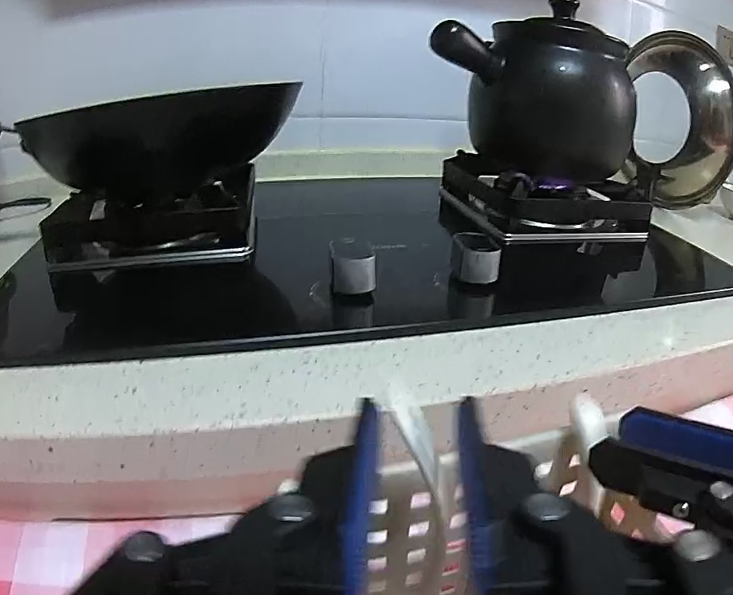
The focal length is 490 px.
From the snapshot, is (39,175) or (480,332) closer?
(480,332)

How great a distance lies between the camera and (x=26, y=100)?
628mm

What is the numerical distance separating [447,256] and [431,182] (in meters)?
0.310

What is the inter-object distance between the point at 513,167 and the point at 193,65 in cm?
51.6

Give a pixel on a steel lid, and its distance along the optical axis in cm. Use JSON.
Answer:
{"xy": [700, 120], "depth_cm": 59.5}

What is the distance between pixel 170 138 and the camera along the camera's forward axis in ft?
1.236

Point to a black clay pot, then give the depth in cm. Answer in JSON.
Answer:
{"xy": [549, 104], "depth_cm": 46.9}

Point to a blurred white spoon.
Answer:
(409, 419)

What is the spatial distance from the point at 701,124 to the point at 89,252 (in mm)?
829

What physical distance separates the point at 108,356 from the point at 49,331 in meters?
0.072

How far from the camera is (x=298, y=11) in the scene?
0.679 m

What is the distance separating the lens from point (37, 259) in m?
0.439

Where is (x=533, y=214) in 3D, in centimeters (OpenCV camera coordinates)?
(17.7, -8.9, 49.8)

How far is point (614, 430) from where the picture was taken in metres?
0.175

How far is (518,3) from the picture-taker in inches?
28.86

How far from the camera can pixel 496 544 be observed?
7.3cm

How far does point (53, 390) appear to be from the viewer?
265mm

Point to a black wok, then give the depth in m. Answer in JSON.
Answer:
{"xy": [166, 136], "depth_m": 0.372}

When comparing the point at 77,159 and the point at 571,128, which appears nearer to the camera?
the point at 77,159

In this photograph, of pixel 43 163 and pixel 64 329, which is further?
pixel 43 163

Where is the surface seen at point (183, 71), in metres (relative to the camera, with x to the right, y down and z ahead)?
(-0.295, -0.351, 0.681)
